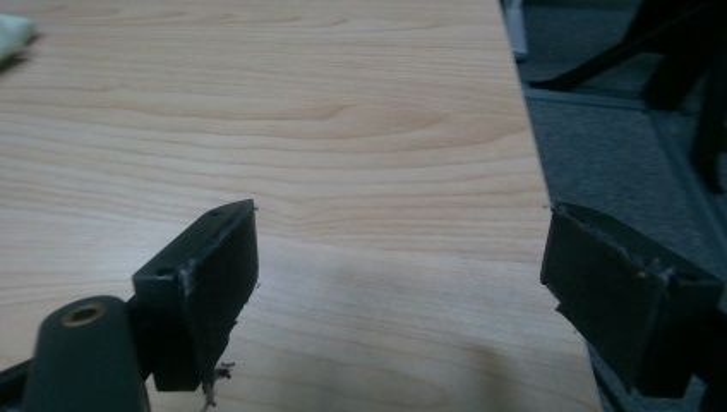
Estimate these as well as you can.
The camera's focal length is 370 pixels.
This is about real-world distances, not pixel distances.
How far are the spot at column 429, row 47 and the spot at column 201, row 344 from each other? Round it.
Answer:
9 in.
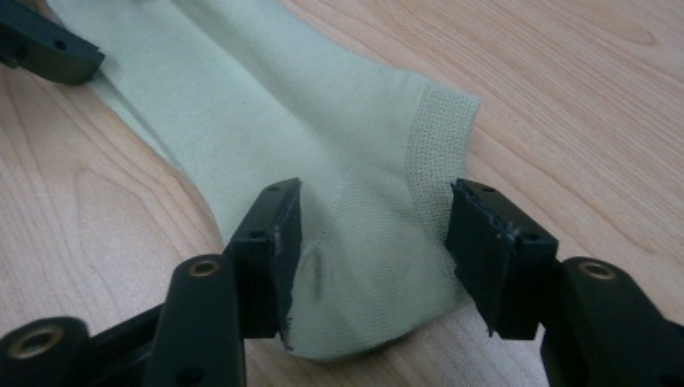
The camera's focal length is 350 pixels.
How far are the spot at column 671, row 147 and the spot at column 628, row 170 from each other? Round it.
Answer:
1 in.
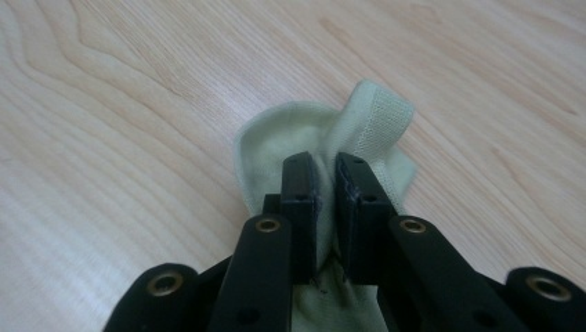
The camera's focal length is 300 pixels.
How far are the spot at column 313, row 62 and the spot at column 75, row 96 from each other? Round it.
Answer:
5 in.
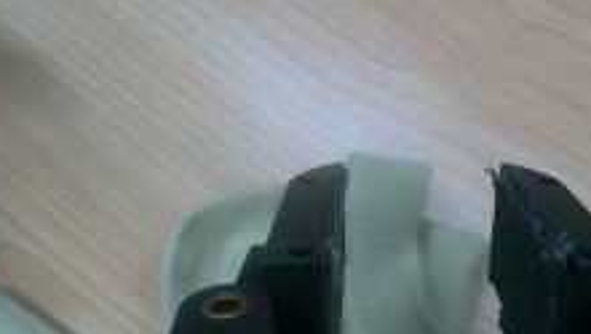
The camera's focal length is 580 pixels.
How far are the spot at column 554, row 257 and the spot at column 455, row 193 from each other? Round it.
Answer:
4 in.
